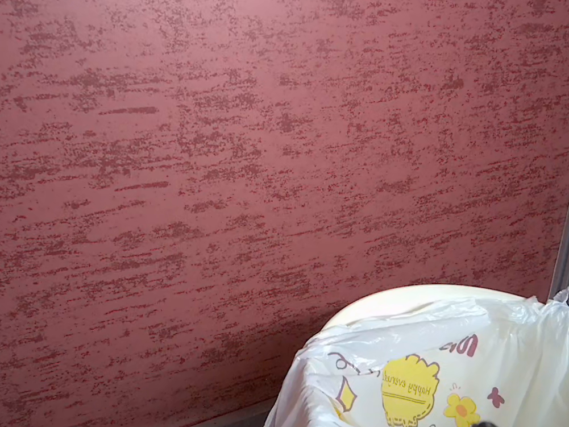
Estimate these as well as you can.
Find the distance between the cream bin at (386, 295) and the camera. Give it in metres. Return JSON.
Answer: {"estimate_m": 0.383}
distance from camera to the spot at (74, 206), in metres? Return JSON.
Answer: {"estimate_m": 0.464}
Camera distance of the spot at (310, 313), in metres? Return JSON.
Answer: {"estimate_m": 0.644}
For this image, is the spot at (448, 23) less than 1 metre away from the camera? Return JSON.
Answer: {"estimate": true}
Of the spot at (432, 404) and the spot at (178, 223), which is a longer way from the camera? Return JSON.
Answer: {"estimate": "spot at (178, 223)"}
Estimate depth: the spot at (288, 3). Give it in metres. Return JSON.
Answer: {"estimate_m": 0.480}
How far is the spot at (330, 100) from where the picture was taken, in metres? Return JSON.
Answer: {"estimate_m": 0.538}
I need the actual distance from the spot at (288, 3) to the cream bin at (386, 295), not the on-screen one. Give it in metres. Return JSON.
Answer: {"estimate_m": 0.346}
